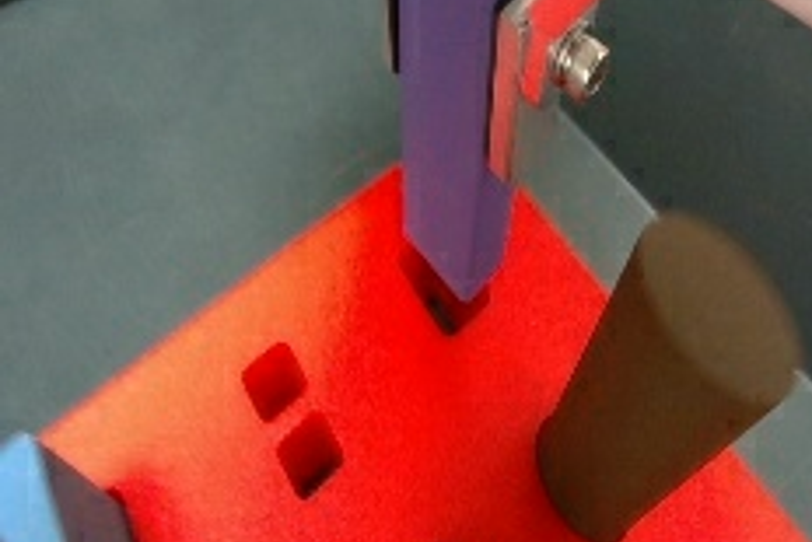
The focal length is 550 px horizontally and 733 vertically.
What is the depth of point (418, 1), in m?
0.146
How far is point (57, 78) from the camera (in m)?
0.324
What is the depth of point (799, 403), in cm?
25.6
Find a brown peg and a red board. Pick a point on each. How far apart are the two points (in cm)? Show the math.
Brown peg: pixel (691, 347), depth: about 10.2 cm
Red board: pixel (386, 442), depth: about 19.2 cm
Gap across the image: about 7.9 cm
Depth gap = 19.2 - 10.2 = 9.0 cm
Total distance = sqrt(gap across the image^2 + depth gap^2) = sqrt(7.9^2 + 9.0^2) = 12.0 cm
